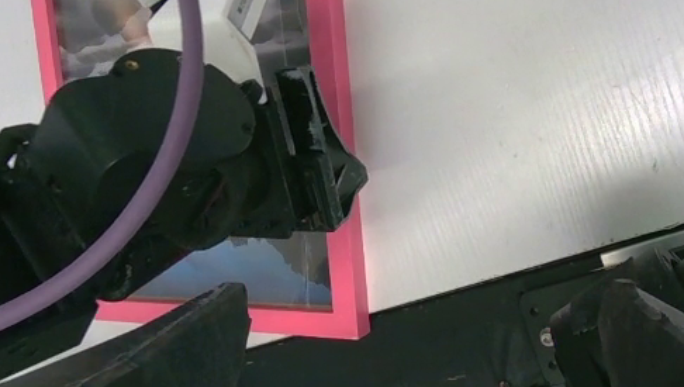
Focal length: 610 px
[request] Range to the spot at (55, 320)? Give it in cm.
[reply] About 25.6 cm
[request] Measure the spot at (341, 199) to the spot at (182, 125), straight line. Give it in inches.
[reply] About 7.4 in
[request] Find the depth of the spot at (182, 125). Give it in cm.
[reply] About 22.8 cm
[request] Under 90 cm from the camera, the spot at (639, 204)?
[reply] Yes
